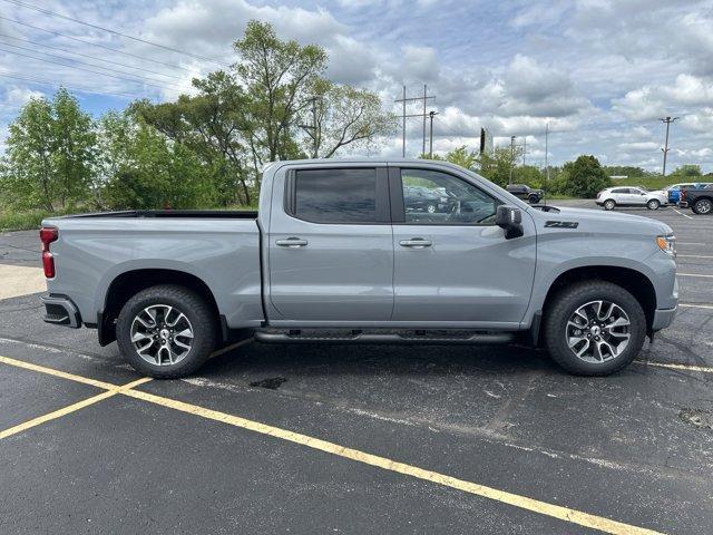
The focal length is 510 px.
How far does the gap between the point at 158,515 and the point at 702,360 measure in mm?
4785

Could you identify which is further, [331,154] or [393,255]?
[331,154]

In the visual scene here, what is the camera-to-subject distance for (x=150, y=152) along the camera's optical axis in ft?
73.1

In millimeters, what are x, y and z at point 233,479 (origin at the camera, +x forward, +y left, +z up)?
(2918, 706, -1218)

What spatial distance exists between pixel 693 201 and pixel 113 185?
29.2 metres

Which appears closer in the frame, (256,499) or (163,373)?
(256,499)

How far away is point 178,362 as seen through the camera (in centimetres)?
437

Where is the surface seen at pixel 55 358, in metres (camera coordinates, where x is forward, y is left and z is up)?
(5.05, 2.99, -0.90)

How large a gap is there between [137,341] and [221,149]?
42727 millimetres

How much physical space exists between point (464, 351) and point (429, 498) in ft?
8.28

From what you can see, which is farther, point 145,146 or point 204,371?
point 145,146

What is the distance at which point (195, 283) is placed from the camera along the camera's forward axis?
4.43 metres

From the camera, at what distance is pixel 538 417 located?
3.65 m

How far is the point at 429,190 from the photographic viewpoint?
4277 millimetres

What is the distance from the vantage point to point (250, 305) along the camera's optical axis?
14.0 ft

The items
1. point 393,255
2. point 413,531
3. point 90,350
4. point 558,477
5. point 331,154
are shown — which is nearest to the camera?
point 413,531

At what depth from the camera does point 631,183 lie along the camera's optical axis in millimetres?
75000

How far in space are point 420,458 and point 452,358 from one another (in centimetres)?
190

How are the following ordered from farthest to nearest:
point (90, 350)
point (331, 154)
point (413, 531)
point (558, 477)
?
1. point (331, 154)
2. point (90, 350)
3. point (558, 477)
4. point (413, 531)

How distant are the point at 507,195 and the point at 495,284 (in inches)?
29.6

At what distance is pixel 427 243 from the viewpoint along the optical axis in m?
4.10

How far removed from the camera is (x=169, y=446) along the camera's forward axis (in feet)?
10.8

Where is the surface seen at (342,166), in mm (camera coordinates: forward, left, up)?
(4355, 119, 864)
